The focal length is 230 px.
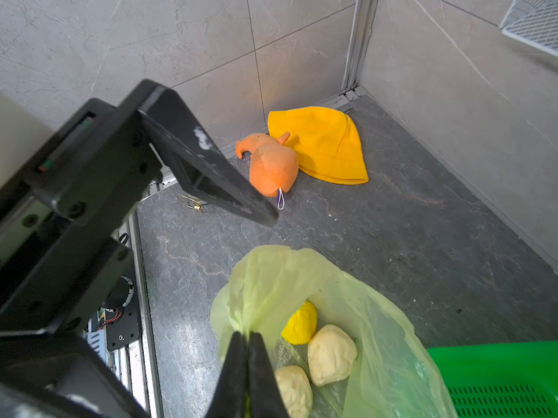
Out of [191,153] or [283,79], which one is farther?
[283,79]

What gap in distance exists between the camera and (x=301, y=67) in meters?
0.630

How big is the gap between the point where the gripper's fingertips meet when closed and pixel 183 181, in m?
0.099

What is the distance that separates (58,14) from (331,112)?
57.1 cm

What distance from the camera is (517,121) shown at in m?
0.427

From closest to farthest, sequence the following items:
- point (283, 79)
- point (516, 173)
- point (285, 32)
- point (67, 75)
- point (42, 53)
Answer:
point (42, 53) < point (67, 75) < point (516, 173) < point (285, 32) < point (283, 79)

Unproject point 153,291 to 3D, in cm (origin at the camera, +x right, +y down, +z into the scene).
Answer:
(-27.3, 16.5, 47.8)

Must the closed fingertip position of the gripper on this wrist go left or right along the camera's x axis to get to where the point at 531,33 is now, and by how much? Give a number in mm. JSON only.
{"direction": "right", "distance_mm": 277}

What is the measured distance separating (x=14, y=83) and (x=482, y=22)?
798mm

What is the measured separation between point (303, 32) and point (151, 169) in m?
0.581

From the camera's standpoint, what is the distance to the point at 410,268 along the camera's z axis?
0.467 meters

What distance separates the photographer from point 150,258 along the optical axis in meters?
0.512

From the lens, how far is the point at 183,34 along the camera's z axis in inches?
17.48

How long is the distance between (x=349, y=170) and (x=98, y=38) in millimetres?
552

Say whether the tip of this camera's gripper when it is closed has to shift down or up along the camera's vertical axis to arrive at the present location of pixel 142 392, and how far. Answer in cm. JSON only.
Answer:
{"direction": "down", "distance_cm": 25.6}

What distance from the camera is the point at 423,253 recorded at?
0.477m

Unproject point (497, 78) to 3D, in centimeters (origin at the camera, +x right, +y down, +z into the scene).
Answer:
(35.1, -19.8, 42.6)

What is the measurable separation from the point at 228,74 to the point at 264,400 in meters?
0.608

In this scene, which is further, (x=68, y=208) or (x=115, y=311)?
(x=115, y=311)

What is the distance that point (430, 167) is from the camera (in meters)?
0.558

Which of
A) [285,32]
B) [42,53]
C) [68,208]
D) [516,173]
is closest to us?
[68,208]

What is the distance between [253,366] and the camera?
0.241 feet

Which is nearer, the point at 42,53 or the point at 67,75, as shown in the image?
the point at 42,53

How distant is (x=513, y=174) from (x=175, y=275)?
0.664 meters

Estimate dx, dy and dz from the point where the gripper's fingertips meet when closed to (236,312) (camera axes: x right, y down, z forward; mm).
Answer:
(-8, -8, 7)

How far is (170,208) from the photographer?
22.36 inches

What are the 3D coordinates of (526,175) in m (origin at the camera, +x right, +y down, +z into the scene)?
(0.413, -0.052, 0.448)
